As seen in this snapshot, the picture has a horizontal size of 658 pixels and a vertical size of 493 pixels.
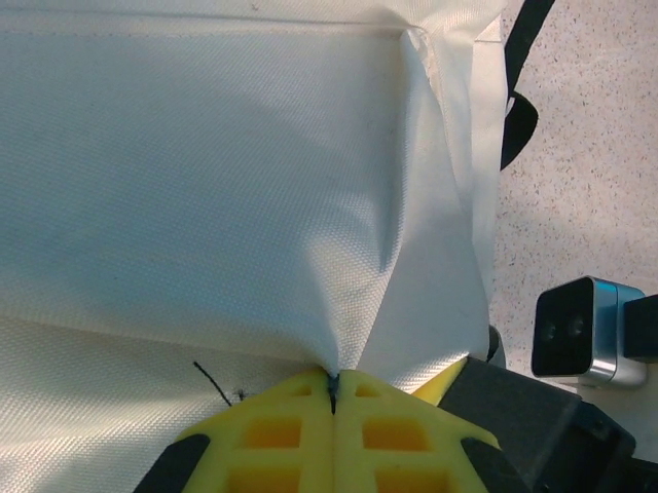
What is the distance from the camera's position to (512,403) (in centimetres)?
11.6

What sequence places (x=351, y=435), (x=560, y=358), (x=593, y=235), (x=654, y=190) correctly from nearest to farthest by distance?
(x=351, y=435)
(x=560, y=358)
(x=593, y=235)
(x=654, y=190)

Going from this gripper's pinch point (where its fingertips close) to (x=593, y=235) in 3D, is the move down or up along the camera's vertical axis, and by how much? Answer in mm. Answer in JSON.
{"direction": "up", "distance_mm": 45}

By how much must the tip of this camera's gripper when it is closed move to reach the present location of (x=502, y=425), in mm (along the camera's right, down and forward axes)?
(48, 17, 20)

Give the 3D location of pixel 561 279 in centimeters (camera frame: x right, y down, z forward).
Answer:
(22.5, 3.3, 38.4)

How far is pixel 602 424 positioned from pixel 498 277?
23.1 centimetres

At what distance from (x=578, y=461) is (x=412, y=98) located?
142 mm

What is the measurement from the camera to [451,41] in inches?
7.91

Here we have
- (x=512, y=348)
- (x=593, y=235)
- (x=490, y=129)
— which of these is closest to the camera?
(x=490, y=129)

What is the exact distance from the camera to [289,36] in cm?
16.7

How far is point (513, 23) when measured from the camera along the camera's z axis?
319mm

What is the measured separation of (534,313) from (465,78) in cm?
24.5

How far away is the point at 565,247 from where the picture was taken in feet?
1.257

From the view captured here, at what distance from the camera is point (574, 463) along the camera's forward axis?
114 millimetres

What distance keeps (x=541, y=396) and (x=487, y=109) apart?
0.185m

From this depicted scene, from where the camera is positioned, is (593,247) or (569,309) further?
(593,247)

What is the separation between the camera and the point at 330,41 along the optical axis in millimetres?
173

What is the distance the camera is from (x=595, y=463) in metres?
0.117

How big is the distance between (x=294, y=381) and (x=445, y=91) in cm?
17.0

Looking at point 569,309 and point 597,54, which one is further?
point 597,54

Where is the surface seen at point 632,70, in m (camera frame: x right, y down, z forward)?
(0.319, -0.184, 0.415)

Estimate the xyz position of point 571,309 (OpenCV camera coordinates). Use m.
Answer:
(0.098, 0.026, 0.161)

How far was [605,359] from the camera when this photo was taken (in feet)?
0.468

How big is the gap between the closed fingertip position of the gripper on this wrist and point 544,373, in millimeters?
114

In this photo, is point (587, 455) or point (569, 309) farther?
point (569, 309)

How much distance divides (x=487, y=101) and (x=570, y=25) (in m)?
0.199

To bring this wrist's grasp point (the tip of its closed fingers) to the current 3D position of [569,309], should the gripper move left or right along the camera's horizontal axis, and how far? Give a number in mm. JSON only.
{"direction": "right", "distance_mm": 97}
